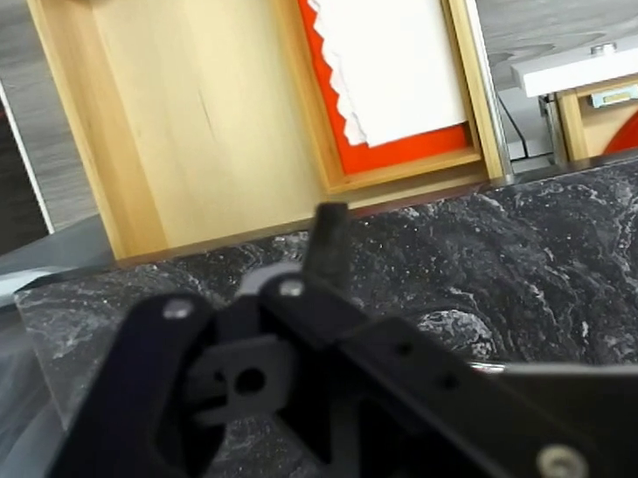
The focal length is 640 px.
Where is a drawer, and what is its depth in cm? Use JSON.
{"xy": [173, 35], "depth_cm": 65.2}
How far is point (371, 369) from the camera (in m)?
0.087
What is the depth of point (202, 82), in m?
0.660
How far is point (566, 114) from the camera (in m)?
0.559
